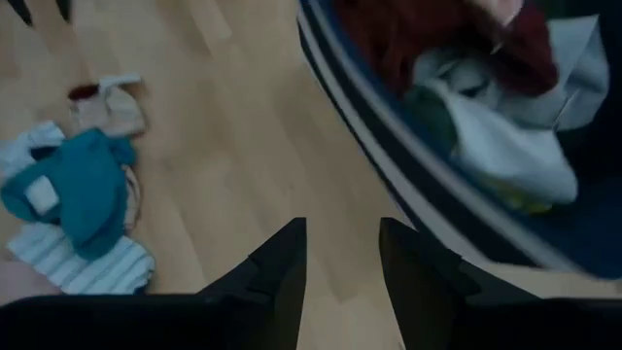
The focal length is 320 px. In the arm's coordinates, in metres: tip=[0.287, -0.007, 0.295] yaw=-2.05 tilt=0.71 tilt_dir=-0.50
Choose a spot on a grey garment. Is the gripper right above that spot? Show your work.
Grey garment: pixel (562, 110)
Going straight down, the gripper lands at: (318, 274)
Offset right in the picture: about 0.200 m
Offset up in the picture: about 0.124 m
Picture right, in the arm's axes = (cos(yaw), sin(yaw)) = (cos(-2.05), sin(-2.05)) = (-0.461, -0.887)
Picture up, in the arm's axes = (-sin(yaw), cos(yaw)) = (0.887, -0.461)
Move = offset right * picture right + offset up * picture up = 0.200 * (-0.461, -0.887) + 0.124 * (0.887, -0.461) = (0.018, -0.235) m
Target = tip + move = (0.287, -0.007) + (0.018, -0.235) = (0.305, -0.242) m
Length of the move = sqrt(0.018^2 + (-0.235)^2) = 0.236 m
Lined up (within 0.02 m)? 0.236 >= 0.02, so no
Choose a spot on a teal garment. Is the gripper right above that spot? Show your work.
Teal garment: pixel (83, 170)
Going straight down, the gripper lands at: (318, 274)
Offset right in the picture: about -0.284 m
Offset up in the picture: about 0.114 m
Picture right, in the arm's axes = (cos(yaw), sin(yaw)) = (cos(-2.05), sin(-2.05)) = (-0.461, -0.887)
Picture up, in the arm's axes = (-sin(yaw), cos(yaw)) = (0.887, -0.461)
Move = offset right * picture right + offset up * picture up = -0.284 * (-0.461, -0.887) + 0.114 * (0.887, -0.461) = (0.232, 0.199) m
Target = tip + move = (0.287, -0.007) + (0.232, 0.199) = (0.519, 0.192) m
Length of the move = sqrt(0.232^2 + 0.199^2) = 0.306 m
Lined up (within 0.02 m)? 0.306 >= 0.02, so no
